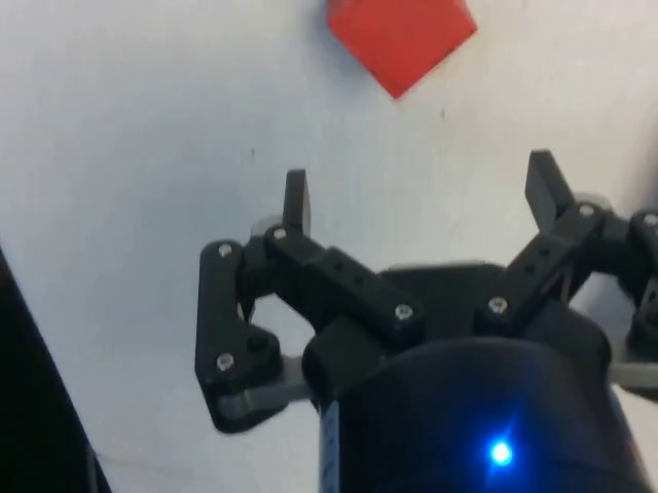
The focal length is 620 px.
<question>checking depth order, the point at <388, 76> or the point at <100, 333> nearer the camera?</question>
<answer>point at <388, 76></answer>
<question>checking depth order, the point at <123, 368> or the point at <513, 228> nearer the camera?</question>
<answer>point at <513, 228></answer>
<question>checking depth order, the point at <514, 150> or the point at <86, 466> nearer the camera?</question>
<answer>point at <514, 150></answer>
